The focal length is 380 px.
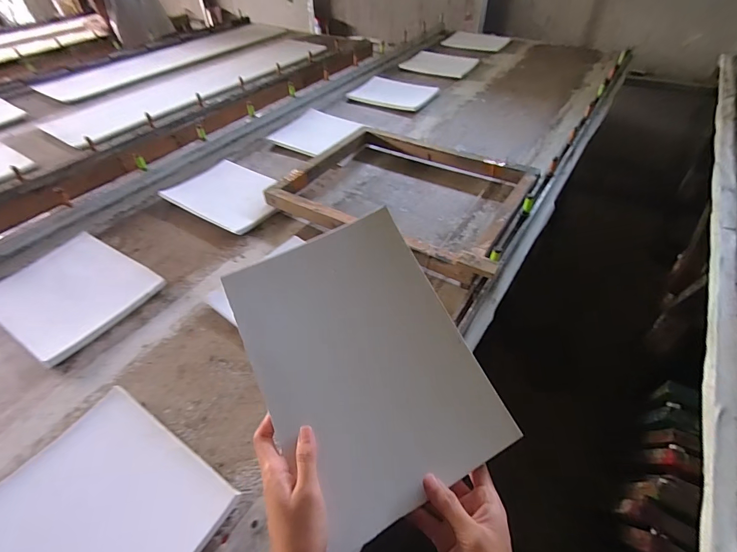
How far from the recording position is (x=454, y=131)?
1.134 metres

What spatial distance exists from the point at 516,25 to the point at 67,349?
8.676ft

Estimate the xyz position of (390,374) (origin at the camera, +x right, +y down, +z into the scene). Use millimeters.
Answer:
(22, 100, 381)

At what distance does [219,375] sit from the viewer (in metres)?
0.577

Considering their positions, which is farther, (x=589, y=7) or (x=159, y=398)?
(x=589, y=7)

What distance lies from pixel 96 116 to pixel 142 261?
1.098 meters

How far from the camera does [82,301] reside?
0.671 m

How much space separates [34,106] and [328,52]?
4.146ft

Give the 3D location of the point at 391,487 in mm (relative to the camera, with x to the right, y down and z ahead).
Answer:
(21, 191, 341)

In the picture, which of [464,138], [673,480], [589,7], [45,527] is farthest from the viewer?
[589,7]

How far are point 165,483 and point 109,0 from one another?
8.833 ft

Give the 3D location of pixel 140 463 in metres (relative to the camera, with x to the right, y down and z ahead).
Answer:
(-0.286, 0.236, 0.472)

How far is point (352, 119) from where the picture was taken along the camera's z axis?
1217mm

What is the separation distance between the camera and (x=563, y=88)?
132.6 cm

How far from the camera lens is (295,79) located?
5.595ft

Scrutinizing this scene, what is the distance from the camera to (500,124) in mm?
1154

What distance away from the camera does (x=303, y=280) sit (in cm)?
39.8

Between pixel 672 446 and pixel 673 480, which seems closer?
pixel 673 480

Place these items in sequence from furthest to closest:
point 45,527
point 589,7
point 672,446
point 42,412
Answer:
point 589,7, point 672,446, point 42,412, point 45,527

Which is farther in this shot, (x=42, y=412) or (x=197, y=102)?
(x=197, y=102)

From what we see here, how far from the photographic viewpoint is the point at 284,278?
39.1 cm

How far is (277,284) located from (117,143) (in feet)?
3.908

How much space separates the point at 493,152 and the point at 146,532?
106.2 centimetres
